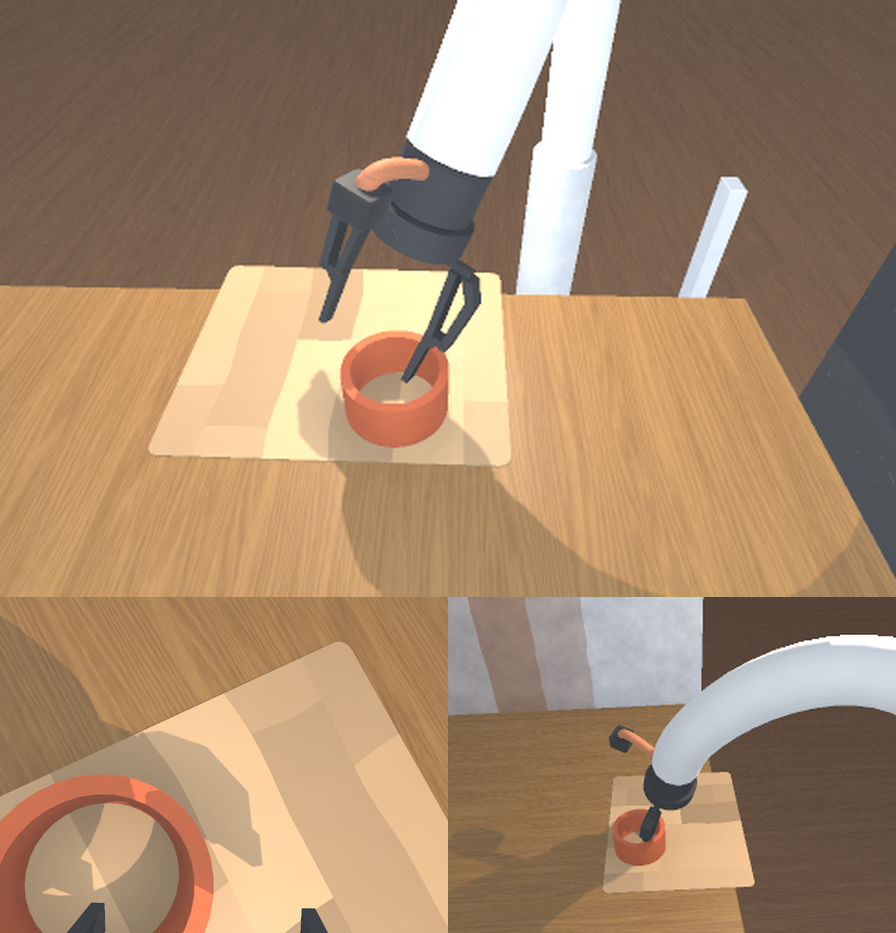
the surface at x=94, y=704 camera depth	8.3 in
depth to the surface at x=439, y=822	10.0 in
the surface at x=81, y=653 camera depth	8.4 in
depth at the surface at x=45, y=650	8.2 in
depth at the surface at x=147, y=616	8.9 in
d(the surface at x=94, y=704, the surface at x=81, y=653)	1.2 in
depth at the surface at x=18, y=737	7.8 in
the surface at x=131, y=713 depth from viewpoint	8.4 in
